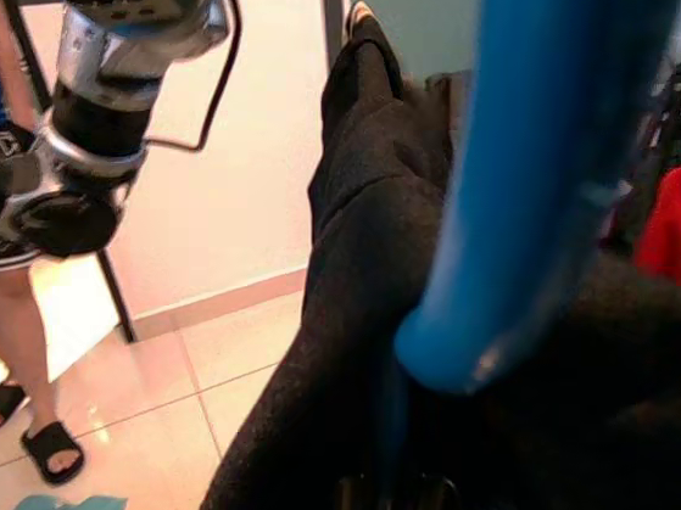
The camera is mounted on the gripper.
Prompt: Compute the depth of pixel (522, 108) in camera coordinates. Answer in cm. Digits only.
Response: 7

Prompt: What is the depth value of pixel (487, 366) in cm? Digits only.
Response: 7

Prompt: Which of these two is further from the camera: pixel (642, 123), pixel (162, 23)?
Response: pixel (162, 23)

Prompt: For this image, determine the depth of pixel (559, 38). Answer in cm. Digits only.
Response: 6

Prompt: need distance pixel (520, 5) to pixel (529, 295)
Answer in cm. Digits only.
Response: 4

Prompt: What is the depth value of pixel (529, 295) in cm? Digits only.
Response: 7

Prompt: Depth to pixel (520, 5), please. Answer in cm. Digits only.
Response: 7

